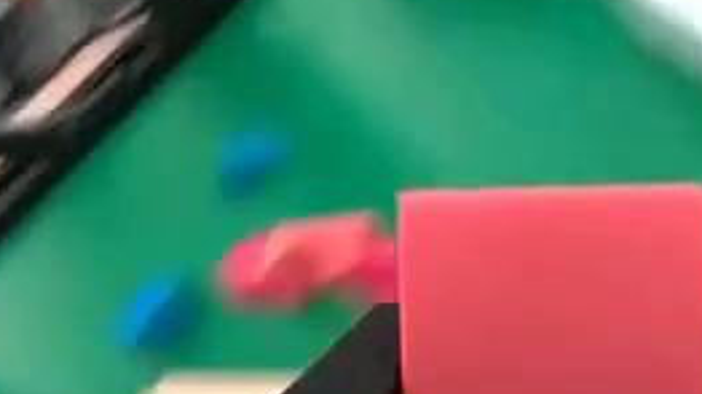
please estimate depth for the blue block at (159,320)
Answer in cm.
44.4 cm
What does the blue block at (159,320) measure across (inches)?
1.5 in
